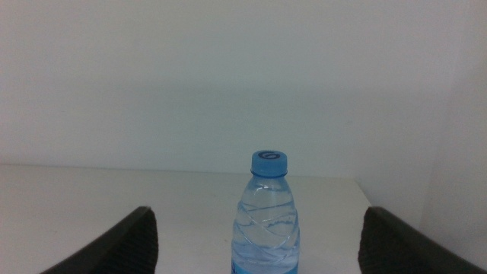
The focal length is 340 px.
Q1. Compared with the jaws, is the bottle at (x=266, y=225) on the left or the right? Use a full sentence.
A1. In the photo, the bottle at (x=266, y=225) is found to the right of the gripper.

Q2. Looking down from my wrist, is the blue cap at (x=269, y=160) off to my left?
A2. No

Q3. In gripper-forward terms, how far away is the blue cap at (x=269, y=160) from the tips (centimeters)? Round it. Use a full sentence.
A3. Measured along the approach axis, the fingertips are short of the blue cap at (x=269, y=160) by 17 centimeters.

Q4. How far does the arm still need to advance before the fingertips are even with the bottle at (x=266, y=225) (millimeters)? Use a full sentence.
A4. Measured along the approach axis, the fingertips are short of the bottle at (x=266, y=225) by 154 millimeters.

